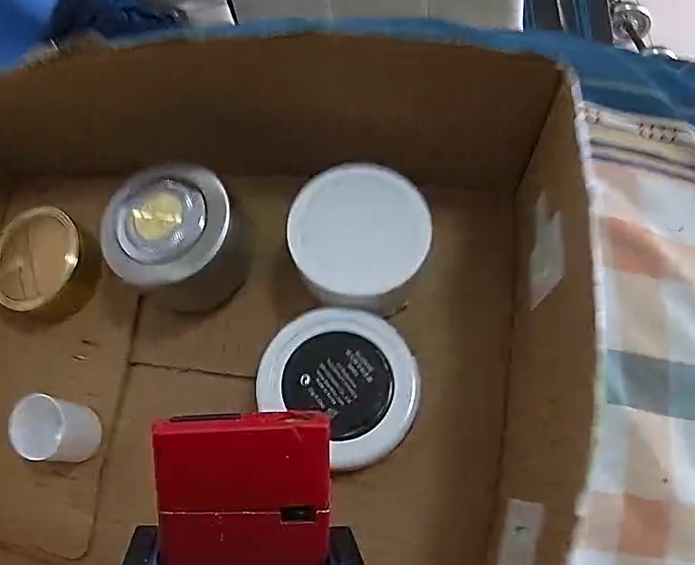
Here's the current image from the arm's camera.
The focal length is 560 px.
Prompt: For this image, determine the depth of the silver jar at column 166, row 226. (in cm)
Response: 24.7

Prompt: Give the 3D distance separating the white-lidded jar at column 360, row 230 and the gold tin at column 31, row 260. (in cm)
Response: 17.9

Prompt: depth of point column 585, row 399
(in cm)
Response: 16.2

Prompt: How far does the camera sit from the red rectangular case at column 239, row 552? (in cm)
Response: 10.0

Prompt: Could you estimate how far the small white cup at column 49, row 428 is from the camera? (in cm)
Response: 22.7

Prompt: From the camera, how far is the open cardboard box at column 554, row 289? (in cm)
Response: 20.9

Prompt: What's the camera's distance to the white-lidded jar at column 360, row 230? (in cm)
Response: 24.9

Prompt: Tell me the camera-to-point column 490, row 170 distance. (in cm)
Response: 27.6

